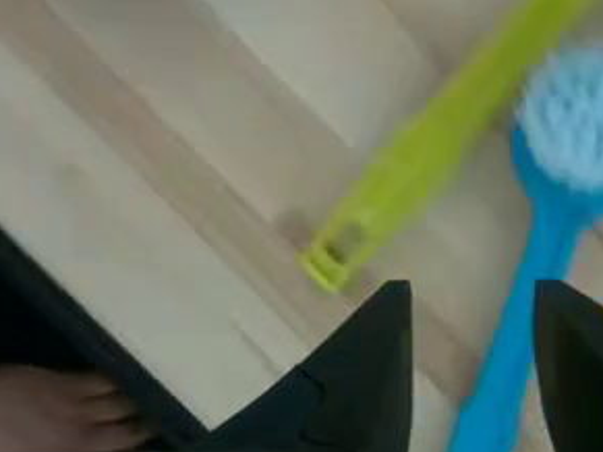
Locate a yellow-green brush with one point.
(469, 81)

